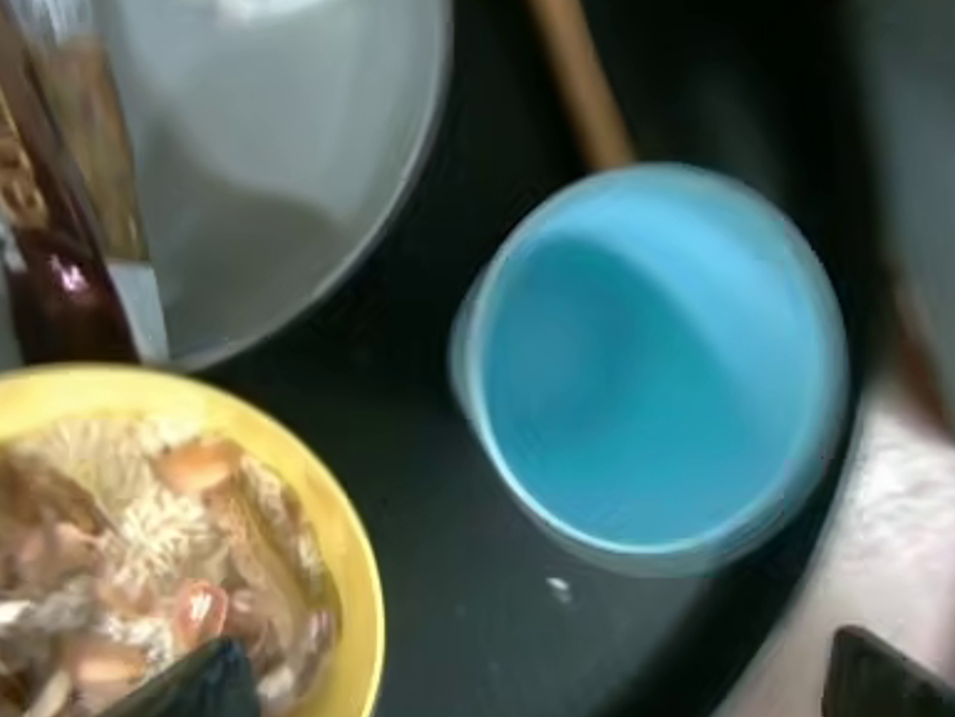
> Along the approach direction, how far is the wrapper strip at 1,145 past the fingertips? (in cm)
10.8 cm.
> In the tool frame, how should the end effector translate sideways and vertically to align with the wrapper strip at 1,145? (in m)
Move 0.118 m left and 0.044 m up.
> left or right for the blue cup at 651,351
From what I can see, right.
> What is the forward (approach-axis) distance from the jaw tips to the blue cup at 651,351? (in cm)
12.7 cm.
